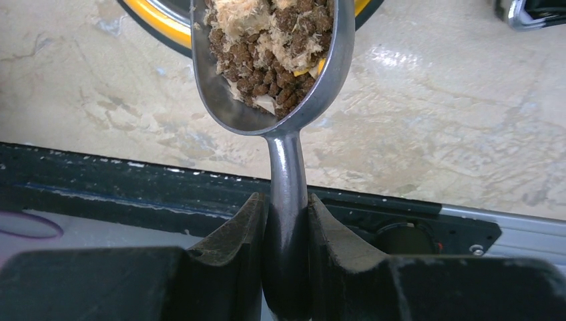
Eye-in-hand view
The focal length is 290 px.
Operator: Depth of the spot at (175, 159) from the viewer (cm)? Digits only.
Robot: 31.0
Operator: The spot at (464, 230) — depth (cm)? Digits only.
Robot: 31.2
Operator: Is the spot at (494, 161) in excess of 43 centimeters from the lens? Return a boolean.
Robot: False
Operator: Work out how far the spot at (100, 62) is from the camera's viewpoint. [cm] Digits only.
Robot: 24.8
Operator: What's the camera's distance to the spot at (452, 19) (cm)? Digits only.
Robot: 19.7
